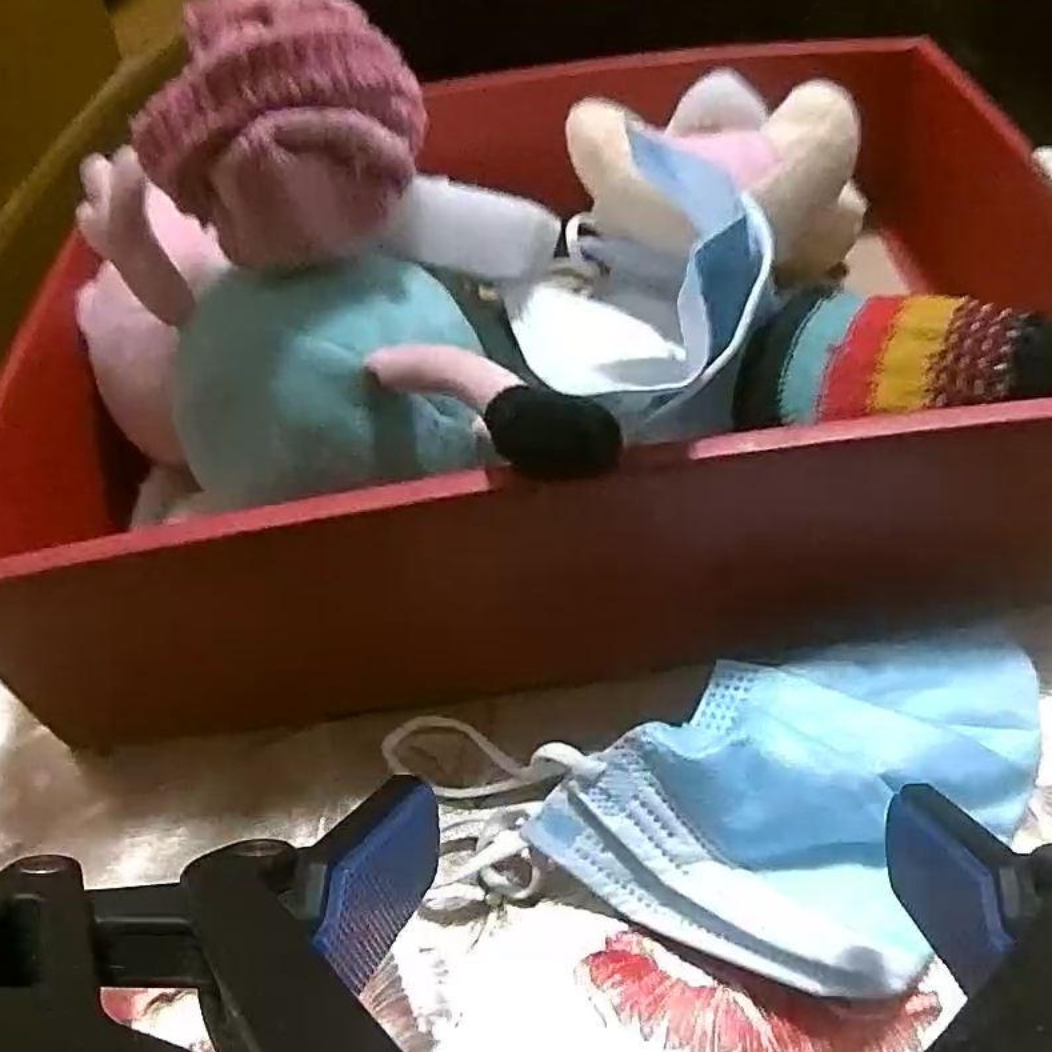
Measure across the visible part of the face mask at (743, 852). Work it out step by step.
Real size ≈ 6.4 cm
Edges: (720, 664), (759, 972)
Apparent size = √((759 - 720)² + (972 - 664)²) = 310 px
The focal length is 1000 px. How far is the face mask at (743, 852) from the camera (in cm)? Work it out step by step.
Depth = focal length × real size / apparent size = 1000 × 6.4 / 310 = 20.6 cm
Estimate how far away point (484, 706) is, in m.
0.229
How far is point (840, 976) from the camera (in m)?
0.175
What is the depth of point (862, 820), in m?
0.194
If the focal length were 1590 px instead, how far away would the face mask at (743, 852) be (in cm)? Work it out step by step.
Depth = focal length × real size / apparent size = 1590 × 6.4 / 310 = 32.8 cm
